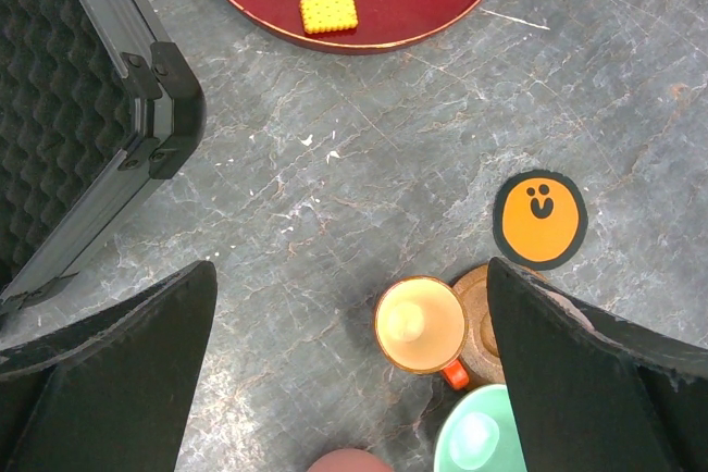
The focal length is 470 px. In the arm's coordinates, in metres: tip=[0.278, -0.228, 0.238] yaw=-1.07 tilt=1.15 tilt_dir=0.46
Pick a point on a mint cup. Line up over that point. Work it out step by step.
Mint cup: pixel (477, 438)
Going straight down, the gripper lands at: (325, 311)
Offset right in the picture ≈ 0.112 m
Offset up in the picture ≈ -0.092 m
Picture right, in the arm's axes = (cos(yaw), sin(yaw)) = (cos(-1.07), sin(-1.07)) = (0.480, -0.877)
Picture up, in the arm's axes = (-sin(yaw), cos(yaw)) = (0.877, 0.480)
Move = offset right · picture right + offset up · picture up = 0.112 · (0.480, -0.877) + (-0.092) · (0.877, 0.480) = (-0.027, -0.142) m
Target = tip + move = (0.278, -0.228) + (-0.027, -0.142) = (0.251, -0.370) m
Distance to move = √((-0.027)² + (-0.142)²) = 0.145 m
Lined up before moving (within 0.02 m)? 0.145 ≥ 0.02, so no
